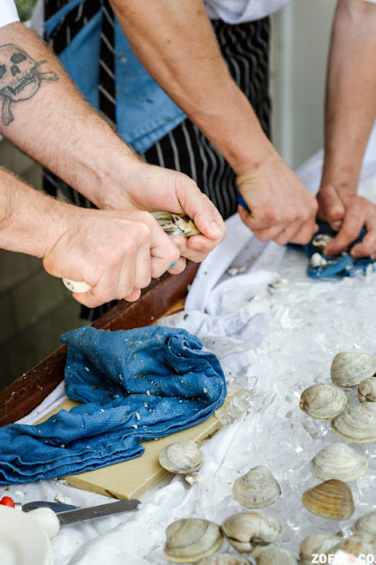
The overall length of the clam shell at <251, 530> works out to 6 centimeters.
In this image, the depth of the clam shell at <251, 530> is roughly 94 centimeters.
